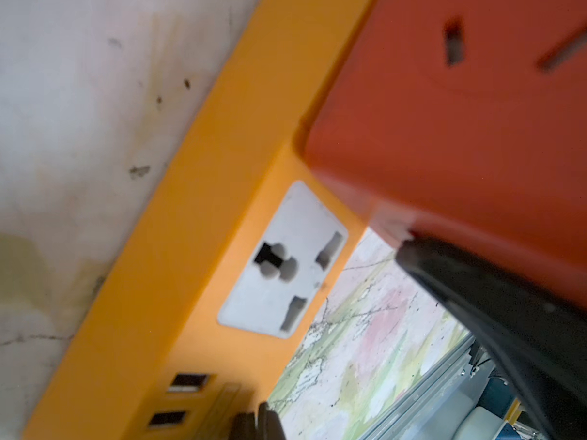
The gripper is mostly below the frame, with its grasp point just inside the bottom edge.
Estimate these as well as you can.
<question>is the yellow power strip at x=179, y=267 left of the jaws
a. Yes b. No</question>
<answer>a</answer>
